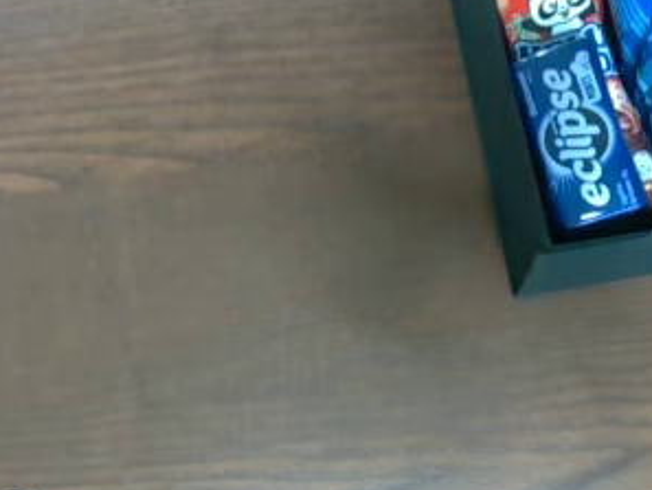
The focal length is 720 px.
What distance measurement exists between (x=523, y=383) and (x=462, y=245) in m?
0.076

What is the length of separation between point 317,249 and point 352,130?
69mm

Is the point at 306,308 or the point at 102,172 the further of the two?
the point at 102,172

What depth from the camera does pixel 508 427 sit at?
0.333 m

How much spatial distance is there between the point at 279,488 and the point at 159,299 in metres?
0.115

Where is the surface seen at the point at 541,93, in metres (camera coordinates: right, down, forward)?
(0.092, -0.064, 0.301)

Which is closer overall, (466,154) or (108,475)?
(108,475)

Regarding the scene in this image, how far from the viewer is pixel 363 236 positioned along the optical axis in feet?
1.218

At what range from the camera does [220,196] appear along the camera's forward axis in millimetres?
388

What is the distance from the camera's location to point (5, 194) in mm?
406

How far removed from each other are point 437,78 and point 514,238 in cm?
11.2

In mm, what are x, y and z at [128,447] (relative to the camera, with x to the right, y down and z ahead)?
(-98, 101, 356)

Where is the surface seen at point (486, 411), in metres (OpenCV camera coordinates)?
(0.078, 0.081, 0.337)

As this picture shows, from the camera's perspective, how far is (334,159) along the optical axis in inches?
15.19

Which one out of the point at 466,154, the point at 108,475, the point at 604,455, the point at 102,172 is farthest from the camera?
the point at 102,172

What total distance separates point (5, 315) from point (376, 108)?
226mm

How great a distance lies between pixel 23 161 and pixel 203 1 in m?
0.137

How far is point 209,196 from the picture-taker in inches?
15.33

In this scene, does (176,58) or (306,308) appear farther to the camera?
(176,58)

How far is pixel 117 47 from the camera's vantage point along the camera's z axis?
42.4 centimetres

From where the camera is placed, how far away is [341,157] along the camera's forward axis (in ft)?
1.266

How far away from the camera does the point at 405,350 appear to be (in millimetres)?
351

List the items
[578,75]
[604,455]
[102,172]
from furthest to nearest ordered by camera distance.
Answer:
1. [102,172]
2. [604,455]
3. [578,75]
